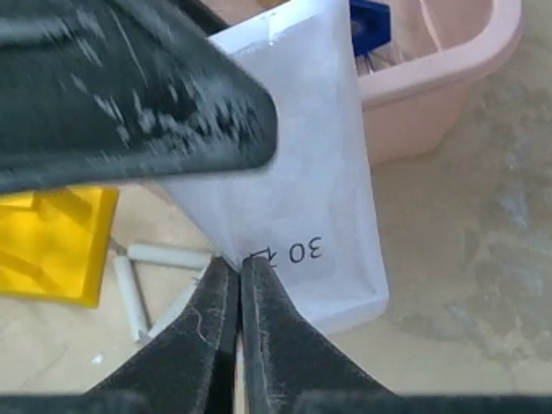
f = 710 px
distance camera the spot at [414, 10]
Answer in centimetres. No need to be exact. 44 centimetres
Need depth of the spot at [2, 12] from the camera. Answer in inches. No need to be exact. 4 inches
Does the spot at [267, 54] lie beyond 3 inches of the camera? yes
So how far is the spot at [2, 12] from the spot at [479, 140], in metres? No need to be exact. 0.37 metres
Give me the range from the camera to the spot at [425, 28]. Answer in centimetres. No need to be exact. 43 centimetres
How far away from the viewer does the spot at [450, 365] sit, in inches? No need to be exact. 16 inches
